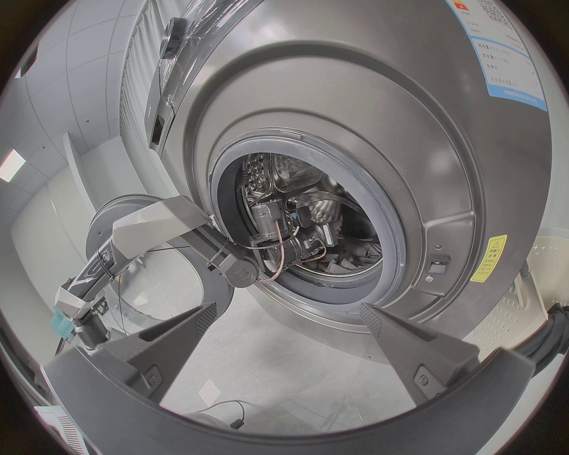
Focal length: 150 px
Of pixel x=349, y=345 and pixel x=213, y=146, the one sitting further away is pixel x=349, y=345.
From pixel x=295, y=279 to pixel x=213, y=146 it is 31.3 cm.
The straight-line distance between pixel x=336, y=135 and pixel x=240, y=309 is 83.4 cm.
The Euclidean distance from pixel x=197, y=164 to pixel x=231, y=203 measures 9.8 cm.
Seen from the camera, pixel x=240, y=309 lies at a depth of 72.3 cm.
